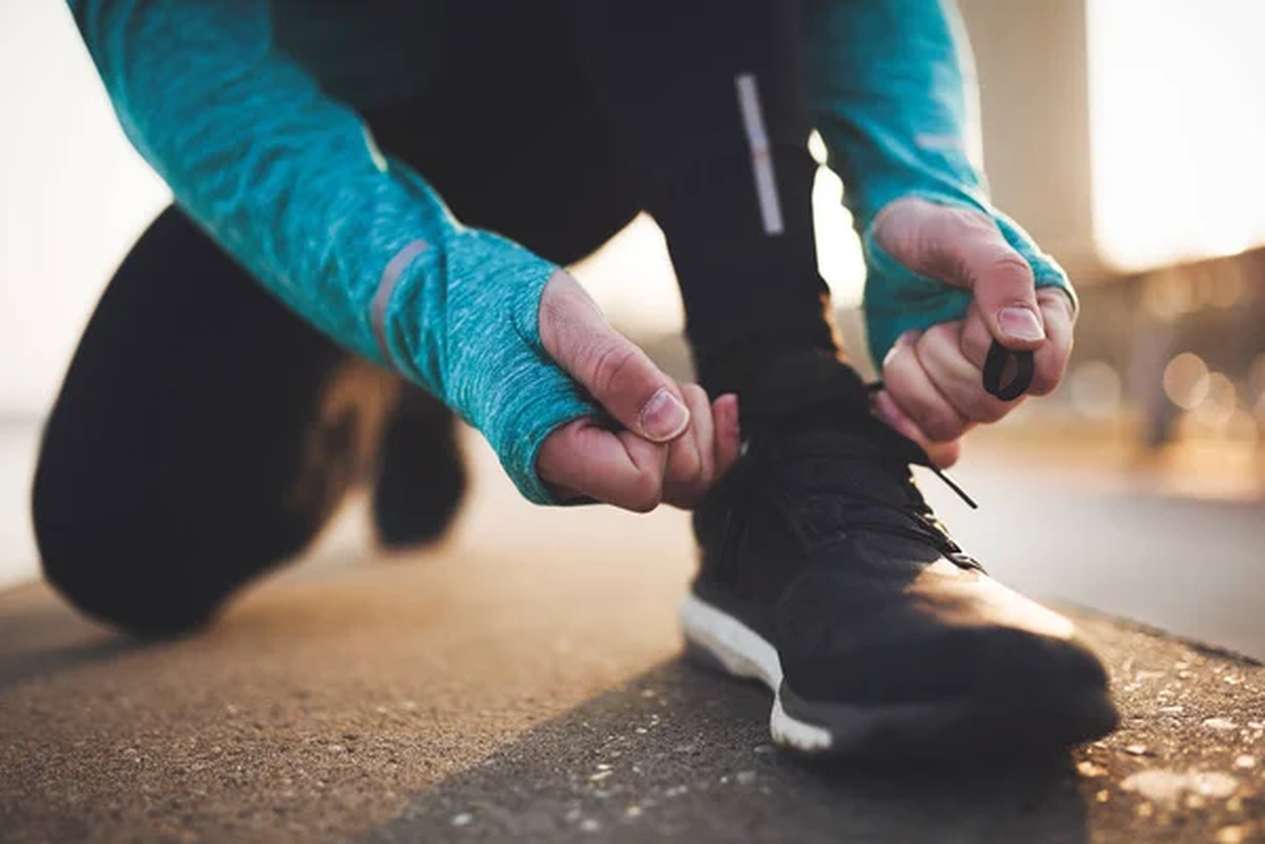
In this image, the depth of the spot at (x=682, y=458) is roughly 21.0 inches.
Of the spot at (x=521, y=351) and the spot at (x=192, y=180), the one with the larger depth is the spot at (x=192, y=180).
The camera sees the white shoe sole at pixel (x=880, y=720) at a depth of 18.2 inches.
The distance from the camera to the black sneaker comes out to 20.3 inches.
The camera is separated from the spot at (x=515, y=397) by 20.2 inches.
As the crow flies, the white shoe sole at pixel (x=880, y=720) to the black sneaker at pixel (x=871, y=591) is 2.7 inches.
